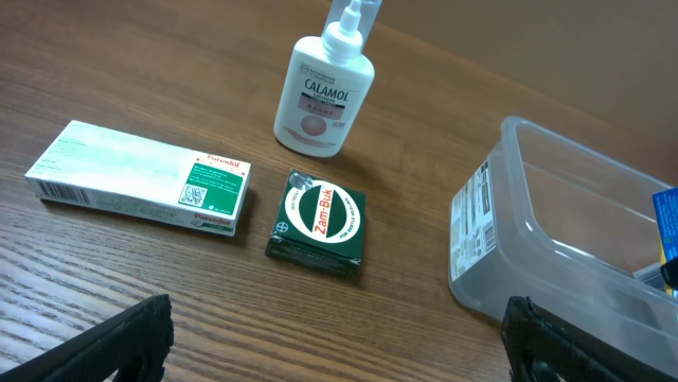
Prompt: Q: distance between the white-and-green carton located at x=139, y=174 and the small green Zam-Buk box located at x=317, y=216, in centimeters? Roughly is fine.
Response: 12 cm

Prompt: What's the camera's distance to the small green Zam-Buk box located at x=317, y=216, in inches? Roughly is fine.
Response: 9 in

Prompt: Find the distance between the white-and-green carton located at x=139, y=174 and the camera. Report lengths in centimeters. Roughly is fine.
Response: 21 cm

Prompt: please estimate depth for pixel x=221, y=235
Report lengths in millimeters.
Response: 235 mm

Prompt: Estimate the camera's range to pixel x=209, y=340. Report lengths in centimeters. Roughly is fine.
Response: 19 cm

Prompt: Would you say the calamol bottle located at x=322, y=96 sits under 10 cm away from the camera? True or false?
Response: False

